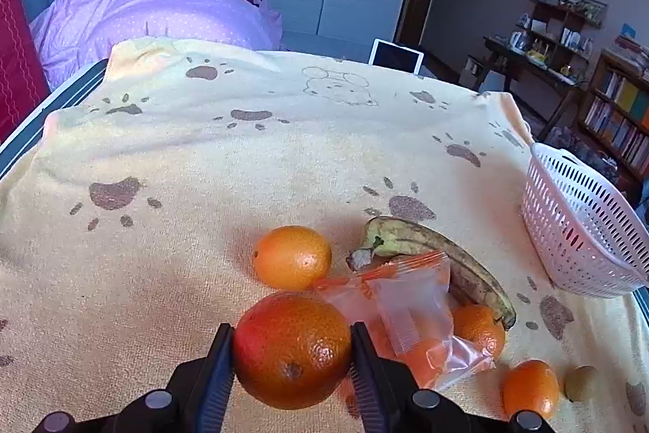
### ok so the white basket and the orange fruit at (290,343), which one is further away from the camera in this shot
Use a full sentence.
From the camera's viewpoint, the farther of the white basket and the orange fruit at (290,343) is the white basket.

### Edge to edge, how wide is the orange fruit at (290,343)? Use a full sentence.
A gripper closing on the orange fruit at (290,343) needs an opening of about 3.6 cm.

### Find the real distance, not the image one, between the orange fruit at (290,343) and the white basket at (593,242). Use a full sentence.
The actual distance between the orange fruit at (290,343) and the white basket at (593,242) is close to 23.8 cm.

